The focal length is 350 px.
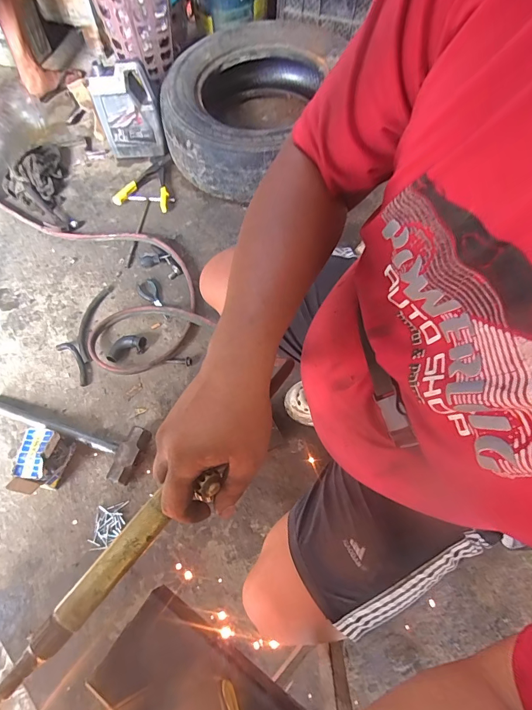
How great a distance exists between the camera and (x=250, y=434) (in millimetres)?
280

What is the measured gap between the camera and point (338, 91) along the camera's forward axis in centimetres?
31.8

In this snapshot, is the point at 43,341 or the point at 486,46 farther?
the point at 43,341

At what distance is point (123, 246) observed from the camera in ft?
3.778

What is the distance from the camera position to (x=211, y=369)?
29.8 cm

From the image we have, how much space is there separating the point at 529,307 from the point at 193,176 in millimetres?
1219

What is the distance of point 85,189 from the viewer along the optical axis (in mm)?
1244

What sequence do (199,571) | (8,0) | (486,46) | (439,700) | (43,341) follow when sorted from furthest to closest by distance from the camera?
(8,0) → (43,341) → (199,571) → (439,700) → (486,46)

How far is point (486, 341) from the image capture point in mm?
246

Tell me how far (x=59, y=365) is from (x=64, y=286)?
0.272 meters

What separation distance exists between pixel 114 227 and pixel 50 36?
3.180 feet

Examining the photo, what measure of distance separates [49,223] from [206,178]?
20.66 inches

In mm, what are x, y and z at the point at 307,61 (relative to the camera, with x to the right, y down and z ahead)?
(110, -995, 1445)

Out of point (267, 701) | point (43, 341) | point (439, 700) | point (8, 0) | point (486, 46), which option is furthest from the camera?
point (8, 0)

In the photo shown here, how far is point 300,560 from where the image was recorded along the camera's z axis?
0.452 metres

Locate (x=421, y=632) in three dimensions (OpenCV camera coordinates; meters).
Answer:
(0.312, 0.583, 0.701)

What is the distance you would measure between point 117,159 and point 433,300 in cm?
140.8

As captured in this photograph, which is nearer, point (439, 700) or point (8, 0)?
point (439, 700)

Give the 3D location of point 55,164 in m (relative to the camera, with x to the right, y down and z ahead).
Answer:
(-0.748, -0.637, 1.243)

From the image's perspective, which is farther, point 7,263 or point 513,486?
point 7,263

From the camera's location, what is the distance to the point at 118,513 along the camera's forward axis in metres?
0.771

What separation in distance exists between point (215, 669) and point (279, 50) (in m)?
1.740

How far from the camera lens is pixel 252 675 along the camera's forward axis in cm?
28.6
